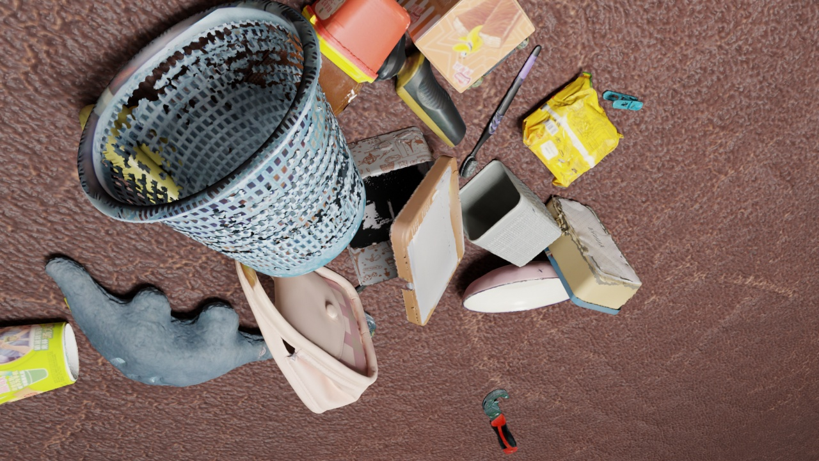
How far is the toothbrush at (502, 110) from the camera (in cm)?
71.7
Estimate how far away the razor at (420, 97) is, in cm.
65.7
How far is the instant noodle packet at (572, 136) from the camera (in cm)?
74.1
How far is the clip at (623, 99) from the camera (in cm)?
74.3
